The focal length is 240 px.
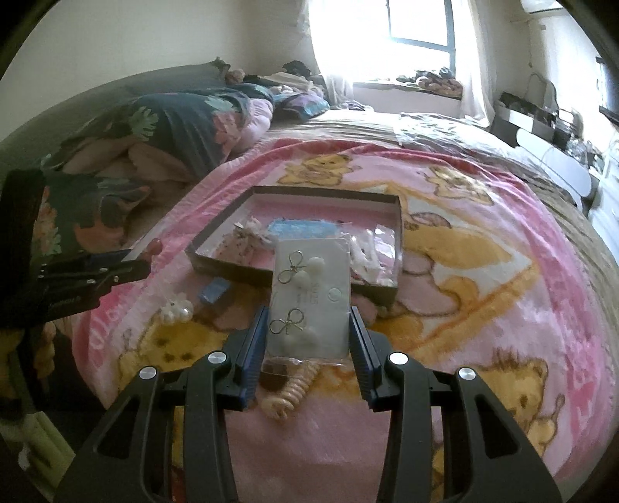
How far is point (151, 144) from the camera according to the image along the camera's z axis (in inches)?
17.93

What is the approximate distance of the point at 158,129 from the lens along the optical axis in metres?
0.444

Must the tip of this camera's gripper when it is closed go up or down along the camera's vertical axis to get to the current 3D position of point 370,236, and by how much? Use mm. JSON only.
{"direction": "up", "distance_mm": 60}

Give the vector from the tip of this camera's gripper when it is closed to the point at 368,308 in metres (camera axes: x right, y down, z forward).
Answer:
(0.063, 0.020, 0.109)

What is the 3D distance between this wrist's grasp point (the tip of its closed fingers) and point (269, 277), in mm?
164

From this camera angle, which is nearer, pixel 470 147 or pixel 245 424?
pixel 245 424

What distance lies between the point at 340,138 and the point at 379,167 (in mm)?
396

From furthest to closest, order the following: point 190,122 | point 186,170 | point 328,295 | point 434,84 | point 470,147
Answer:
point 434,84, point 470,147, point 186,170, point 190,122, point 328,295

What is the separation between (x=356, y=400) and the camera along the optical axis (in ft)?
0.608

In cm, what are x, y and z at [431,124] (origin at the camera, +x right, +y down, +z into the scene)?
(75.0, -78.1, 112.8)

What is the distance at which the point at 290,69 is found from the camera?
208.2 centimetres

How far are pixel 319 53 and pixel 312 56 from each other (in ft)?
0.367

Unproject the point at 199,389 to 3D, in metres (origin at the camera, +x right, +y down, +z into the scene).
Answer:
(-0.033, 0.041, 0.058)

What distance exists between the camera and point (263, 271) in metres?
0.282

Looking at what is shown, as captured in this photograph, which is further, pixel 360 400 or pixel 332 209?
pixel 332 209

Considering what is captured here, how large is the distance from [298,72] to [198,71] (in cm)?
119.8

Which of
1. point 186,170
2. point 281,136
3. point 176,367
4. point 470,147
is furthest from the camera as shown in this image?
point 281,136

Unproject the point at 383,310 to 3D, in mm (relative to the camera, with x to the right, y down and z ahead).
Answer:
(87, 64, 257)

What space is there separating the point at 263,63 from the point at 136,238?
9.363ft

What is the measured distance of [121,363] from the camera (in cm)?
21.9

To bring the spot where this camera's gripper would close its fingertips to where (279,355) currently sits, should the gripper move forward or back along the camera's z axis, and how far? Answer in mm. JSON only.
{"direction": "back", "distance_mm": 21}

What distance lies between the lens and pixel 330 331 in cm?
11.2

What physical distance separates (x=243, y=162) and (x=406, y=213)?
49.7cm

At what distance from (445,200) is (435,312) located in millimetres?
311

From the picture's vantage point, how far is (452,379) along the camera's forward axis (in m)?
0.063

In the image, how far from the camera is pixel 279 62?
2137 millimetres

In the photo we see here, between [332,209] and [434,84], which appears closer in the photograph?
[332,209]
